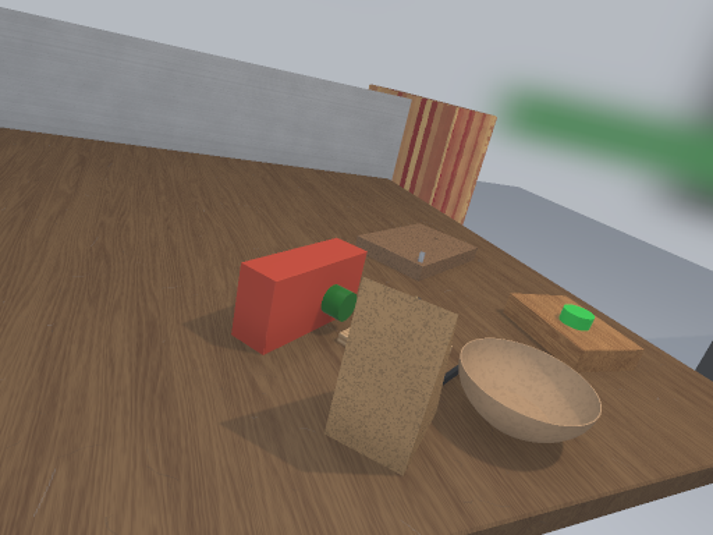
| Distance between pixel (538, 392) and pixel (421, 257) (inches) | 11.2 |
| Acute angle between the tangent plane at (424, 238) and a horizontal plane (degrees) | 0 |
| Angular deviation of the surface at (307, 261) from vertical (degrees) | 90 |
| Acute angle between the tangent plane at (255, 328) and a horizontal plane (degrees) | 90 |
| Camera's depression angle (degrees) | 22 |
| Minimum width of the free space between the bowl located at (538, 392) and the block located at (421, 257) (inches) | 9.0 |
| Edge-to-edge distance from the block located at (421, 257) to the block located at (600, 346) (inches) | 4.8 |
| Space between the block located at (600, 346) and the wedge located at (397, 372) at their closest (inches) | 8.4 |
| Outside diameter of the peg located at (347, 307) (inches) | 1.3 |
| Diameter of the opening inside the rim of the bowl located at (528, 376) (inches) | 4.7 |
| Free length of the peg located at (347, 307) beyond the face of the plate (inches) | 0.9 |
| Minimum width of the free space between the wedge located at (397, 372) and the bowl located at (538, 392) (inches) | 1.0 |
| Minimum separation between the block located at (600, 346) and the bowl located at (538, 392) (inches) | 3.6 |
